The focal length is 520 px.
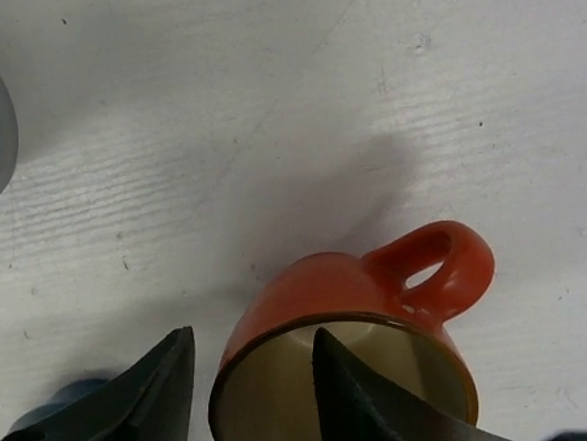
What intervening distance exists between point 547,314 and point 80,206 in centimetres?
16.3

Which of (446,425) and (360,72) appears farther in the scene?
(360,72)

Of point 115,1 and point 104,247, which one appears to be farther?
point 104,247

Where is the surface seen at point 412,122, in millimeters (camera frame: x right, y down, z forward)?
(35, -28, 157)

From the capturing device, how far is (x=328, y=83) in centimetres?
15.1

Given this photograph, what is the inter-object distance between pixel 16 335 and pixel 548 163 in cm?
19.1

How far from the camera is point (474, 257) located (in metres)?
0.12

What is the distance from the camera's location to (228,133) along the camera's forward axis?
155 millimetres

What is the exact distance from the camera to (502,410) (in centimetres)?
20.2

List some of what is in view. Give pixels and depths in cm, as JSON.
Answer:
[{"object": "small orange glazed ceramic mug", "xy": [316, 288], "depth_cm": 13.1}]

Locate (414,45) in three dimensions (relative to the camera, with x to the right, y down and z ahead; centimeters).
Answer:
(3.3, -4.8, 14.9)

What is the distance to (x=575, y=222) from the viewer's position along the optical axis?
0.17 metres

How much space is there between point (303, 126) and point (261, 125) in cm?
1.2

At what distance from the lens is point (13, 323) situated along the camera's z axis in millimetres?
180

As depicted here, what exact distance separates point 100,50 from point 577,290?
17.1 centimetres

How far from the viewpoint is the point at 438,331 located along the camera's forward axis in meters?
0.12

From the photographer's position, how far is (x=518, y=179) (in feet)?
0.54
